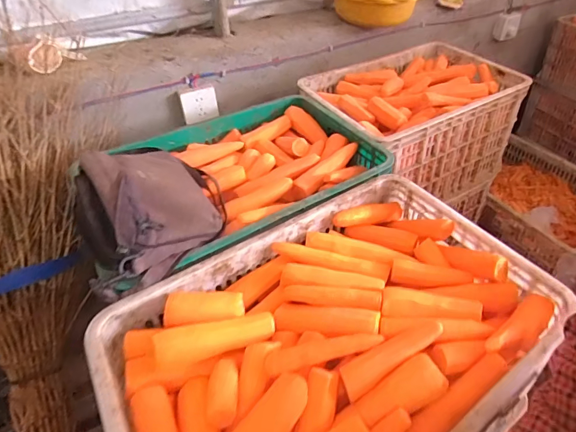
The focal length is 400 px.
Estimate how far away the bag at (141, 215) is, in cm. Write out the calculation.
Endpoints: (73, 216), (226, 217)
Real size ≈ 23.9 cm
Size in the image = sqrt((226 - 73)^2 + (217 - 216)^2) = 153 px
Distance from the camera = focal length * real size / size in the image = 400 * 23.9 / 153 = 62.5 cm
